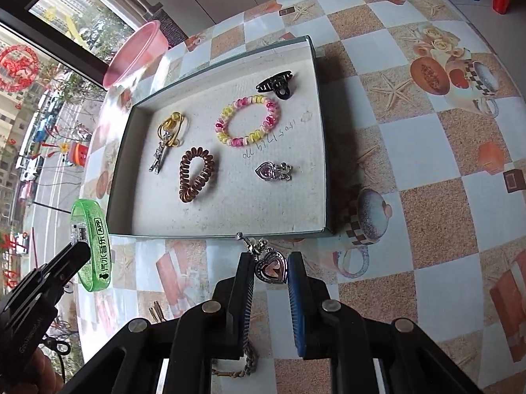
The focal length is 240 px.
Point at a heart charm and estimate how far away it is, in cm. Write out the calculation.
Position in the image: (271, 269)
Edge pixels: (271, 250), (271, 283)
Size in the image = 283 - 250 = 33 px
Actual size ~ 1.9 cm
Distance from the camera = focal length * actual size / size in the image = 240 * 1.9 / 33 = 13.8 cm
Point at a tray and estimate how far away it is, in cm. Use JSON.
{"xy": [234, 201], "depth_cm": 23.9}
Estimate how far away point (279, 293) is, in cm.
20.2
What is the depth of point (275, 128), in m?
0.24
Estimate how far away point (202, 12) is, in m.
1.08
